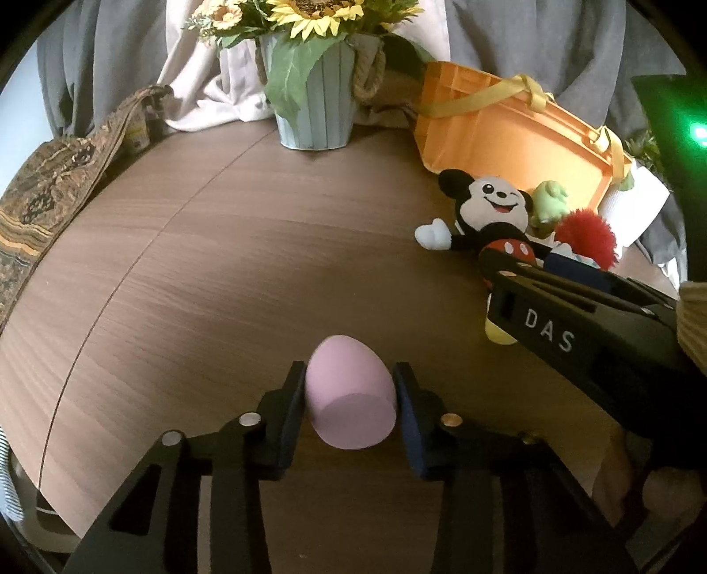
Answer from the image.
> How broad is the lilac foam egg? Tell me briefly.
I'd estimate 0.034 m.
